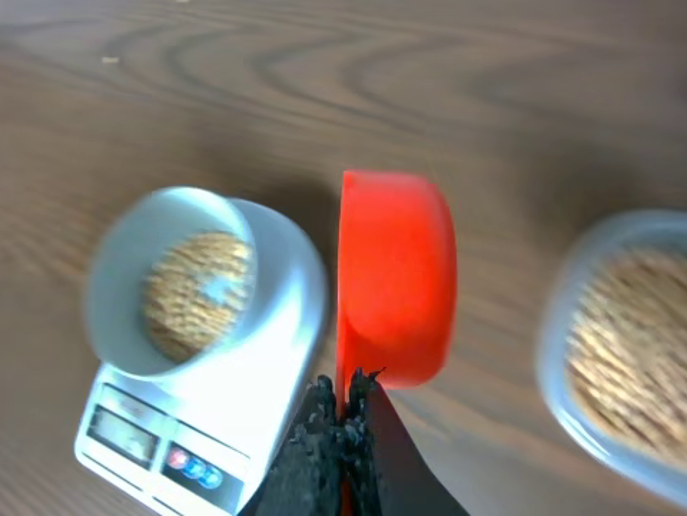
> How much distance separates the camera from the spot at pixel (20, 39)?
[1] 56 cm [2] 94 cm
1
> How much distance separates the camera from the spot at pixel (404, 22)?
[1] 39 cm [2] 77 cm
1
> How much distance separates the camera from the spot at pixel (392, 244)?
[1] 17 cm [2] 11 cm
2
